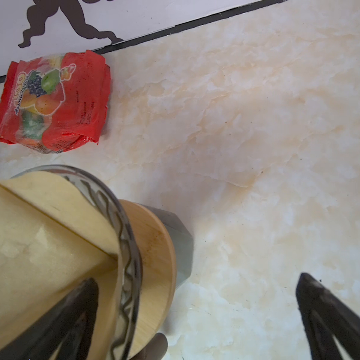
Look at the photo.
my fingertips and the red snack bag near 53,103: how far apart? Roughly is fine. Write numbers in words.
thirteen inches

